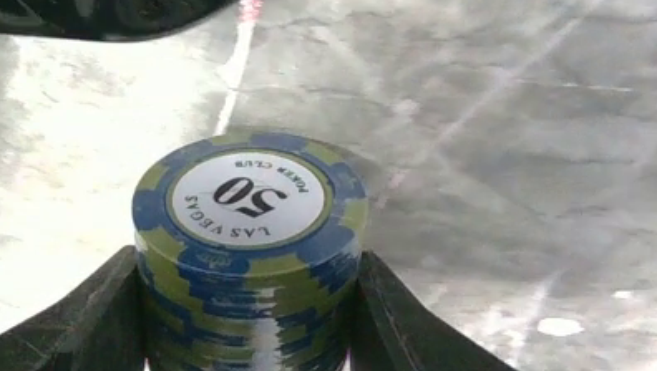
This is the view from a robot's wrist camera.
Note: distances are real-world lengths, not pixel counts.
Please compute the straight-line distance between pixel [218, 274] and pixel [377, 19].
54 mm.
What's the camera depth reading for pixel [608, 33]?
128 mm.
Which is nearest the camera out of pixel [578, 300] and pixel [218, 274]?
Pixel [218, 274].
Which one is more distant from the lens: pixel [370, 192] or pixel [266, 343]?
Pixel [370, 192].
How far away from the viewer does pixel [377, 19] sit?
129 mm.
Find the distance between pixel [332, 343] and the camera.
130 mm.
How much distance lies between pixel [370, 192] and pixel [332, 343], point to point?
34 mm.
Tell me the distance between pixel [266, 343] and pixel [578, 300].
76 mm.
